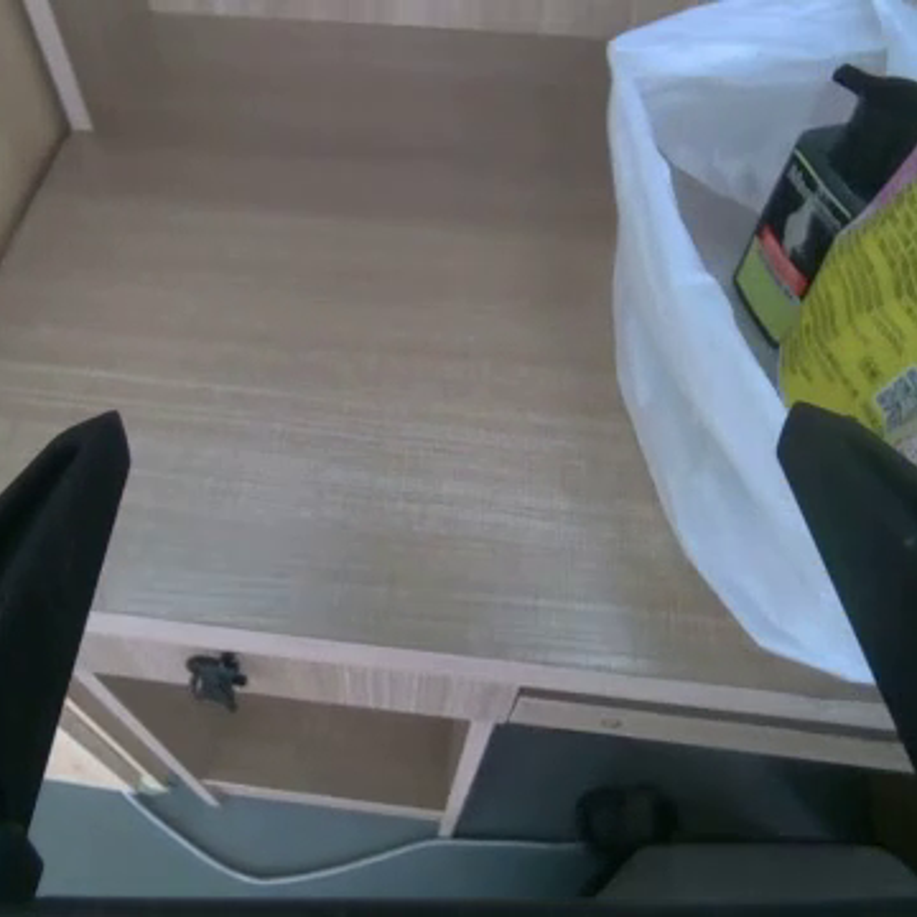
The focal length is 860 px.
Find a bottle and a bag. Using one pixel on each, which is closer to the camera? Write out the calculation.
Bottle: pixel (849, 154), depth ≈ 36.4 cm
Bag: pixel (719, 72), depth ≈ 40.4 cm
Compare the depths: 36.4 < 40.4
Answer: bottle
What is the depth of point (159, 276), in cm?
47.6
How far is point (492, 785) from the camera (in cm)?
101.1
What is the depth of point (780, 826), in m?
0.98
